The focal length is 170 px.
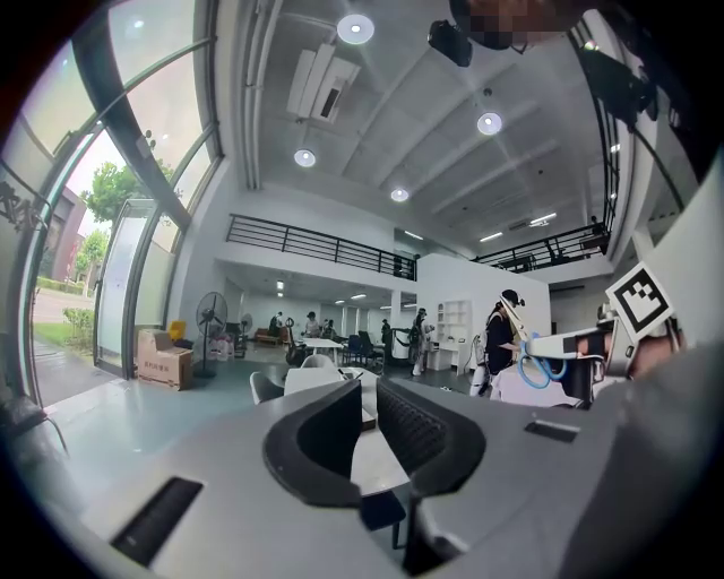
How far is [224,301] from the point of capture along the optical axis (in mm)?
2546

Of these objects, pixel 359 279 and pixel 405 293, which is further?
pixel 405 293

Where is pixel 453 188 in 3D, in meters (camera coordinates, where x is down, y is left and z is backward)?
(-3.664, -3.139, -5.077)

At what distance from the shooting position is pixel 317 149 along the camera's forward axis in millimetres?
3992

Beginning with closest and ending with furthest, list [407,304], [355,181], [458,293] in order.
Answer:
[458,293], [355,181], [407,304]

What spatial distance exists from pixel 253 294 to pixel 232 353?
3318 mm

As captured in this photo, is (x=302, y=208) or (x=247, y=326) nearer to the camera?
(x=302, y=208)

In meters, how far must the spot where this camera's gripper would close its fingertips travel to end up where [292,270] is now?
4.362

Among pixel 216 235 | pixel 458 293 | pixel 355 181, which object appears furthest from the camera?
pixel 355 181

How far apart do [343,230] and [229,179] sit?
10.904 ft

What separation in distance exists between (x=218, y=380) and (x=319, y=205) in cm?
497.5

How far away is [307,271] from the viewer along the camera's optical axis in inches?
165.81

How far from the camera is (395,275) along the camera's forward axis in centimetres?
573.8

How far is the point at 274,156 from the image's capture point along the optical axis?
3.974 meters

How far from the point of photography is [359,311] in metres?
7.818

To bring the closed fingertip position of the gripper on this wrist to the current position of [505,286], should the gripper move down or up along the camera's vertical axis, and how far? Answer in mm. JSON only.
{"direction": "up", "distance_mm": 166}

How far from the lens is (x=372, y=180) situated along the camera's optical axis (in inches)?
204.61

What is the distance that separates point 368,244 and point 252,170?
3941mm

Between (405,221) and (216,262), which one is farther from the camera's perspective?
(405,221)

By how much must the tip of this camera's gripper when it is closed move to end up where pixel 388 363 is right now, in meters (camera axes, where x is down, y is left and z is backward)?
(1.905, -0.651, -4.274)

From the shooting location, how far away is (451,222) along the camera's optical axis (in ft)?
22.197

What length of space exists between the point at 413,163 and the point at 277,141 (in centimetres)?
404.5

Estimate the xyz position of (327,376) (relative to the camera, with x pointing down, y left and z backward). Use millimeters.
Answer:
(618, 268, -1153)

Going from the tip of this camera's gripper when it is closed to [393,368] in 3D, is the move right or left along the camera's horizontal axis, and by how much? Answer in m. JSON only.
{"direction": "right", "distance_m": 0.746}

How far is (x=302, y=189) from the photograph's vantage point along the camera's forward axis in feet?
14.938

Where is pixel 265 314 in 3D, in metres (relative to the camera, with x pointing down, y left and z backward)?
(0.941, 3.971, -6.238)

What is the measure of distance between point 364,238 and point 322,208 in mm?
1588
